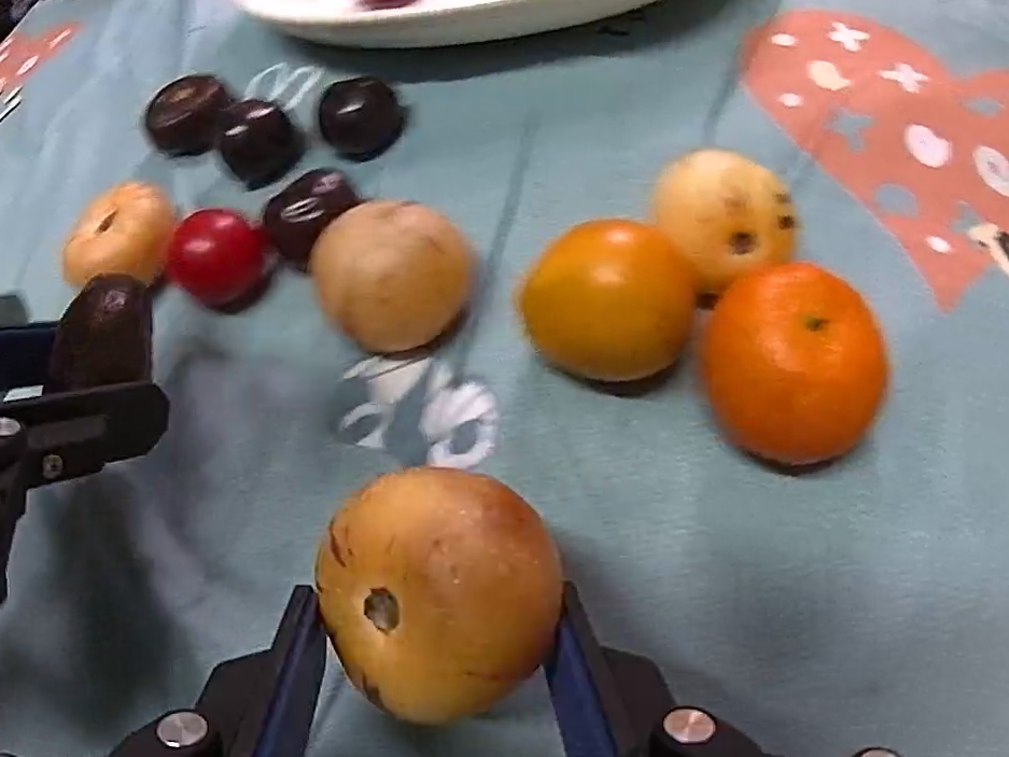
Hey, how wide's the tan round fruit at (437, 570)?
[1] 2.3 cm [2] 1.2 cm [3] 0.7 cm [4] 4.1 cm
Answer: [4] 4.1 cm
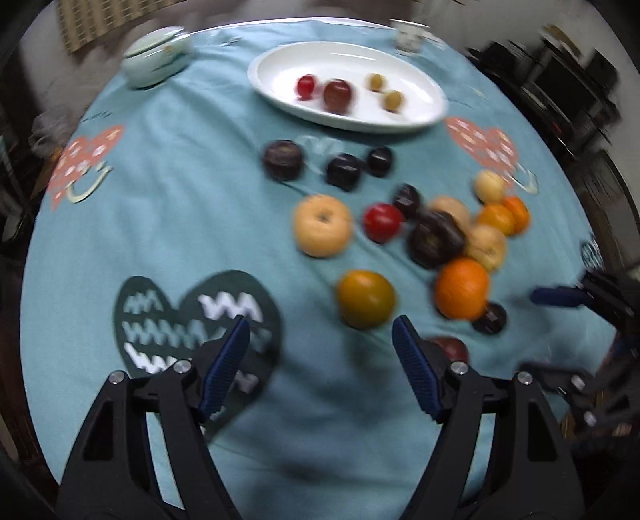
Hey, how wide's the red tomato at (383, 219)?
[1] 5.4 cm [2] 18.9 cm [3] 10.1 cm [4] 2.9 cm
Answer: [4] 2.9 cm
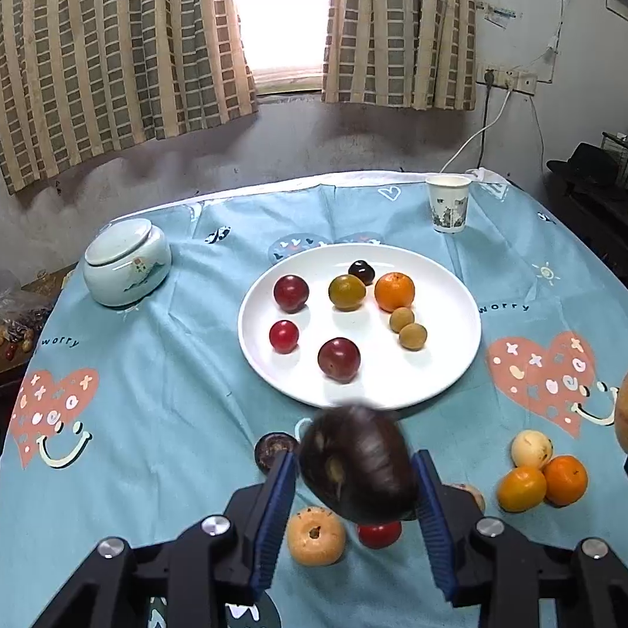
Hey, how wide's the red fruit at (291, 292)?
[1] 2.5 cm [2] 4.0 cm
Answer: [2] 4.0 cm
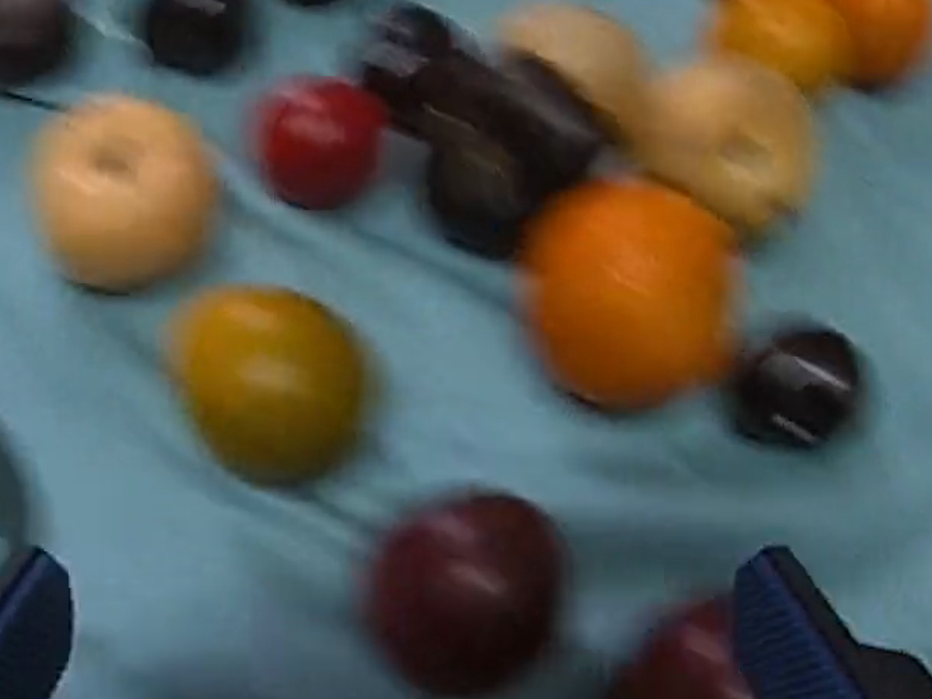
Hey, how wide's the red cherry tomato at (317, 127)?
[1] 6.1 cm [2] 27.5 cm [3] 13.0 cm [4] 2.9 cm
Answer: [4] 2.9 cm
